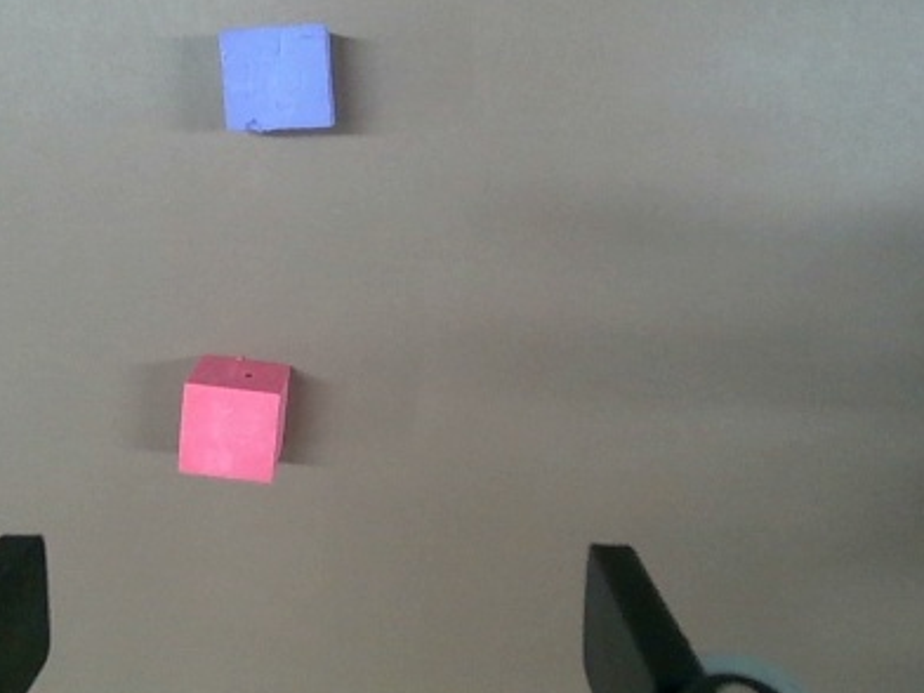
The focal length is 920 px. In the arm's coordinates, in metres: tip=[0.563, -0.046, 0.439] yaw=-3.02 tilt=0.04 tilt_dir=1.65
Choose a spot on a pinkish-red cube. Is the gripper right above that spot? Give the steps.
Pinkish-red cube: at (234, 394)
Where the gripper would land: (361, 260)
Error right in the picture ≈ -0.079 m
Error up in the picture ≈ -0.074 m
Picture right, in the arm's axes = (cos(yaw), sin(yaw)) = (cos(-3.02), sin(-3.02)) = (-0.993, -0.121)
Picture up, in the arm's axes = (-sin(yaw), cos(yaw)) = (0.121, -0.993)
Move = error right × picture right + error up × picture up = -0.079 × (-0.993, -0.121) + (-0.074) × (0.121, -0.993) = (0.069, 0.083) m
Target = tip + move = (0.563, -0.046) + (0.069, 0.083) = (0.632, 0.037) m
Length of the move = √(0.069² + 0.083²) = 0.108 m
Lined up (within 0.02 m)? 0.108 ≥ 0.02, so no
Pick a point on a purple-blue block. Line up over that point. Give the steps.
Purple-blue block: at (276, 69)
Where the gripper would land: (361, 260)
Error right in the picture ≈ -0.045 m
Error up in the picture ≈ 0.121 m
Picture right, in the arm's axes = (cos(yaw), sin(yaw)) = (cos(-3.02), sin(-3.02)) = (-0.993, -0.121)
Picture up, in the arm's axes = (-sin(yaw), cos(yaw)) = (0.121, -0.993)
Move = error right × picture right + error up × picture up = -0.045 × (-0.993, -0.121) + 0.121 × (0.121, -0.993) = (0.059, -0.115) m
Target = tip + move = (0.563, -0.046) + (0.059, -0.115) = (0.622, -0.161) m
Length of the move = √(0.059² + (-0.115)²) = 0.129 m
Lined up before the move (within 0.02 m)? 0.129 ≥ 0.02, so no
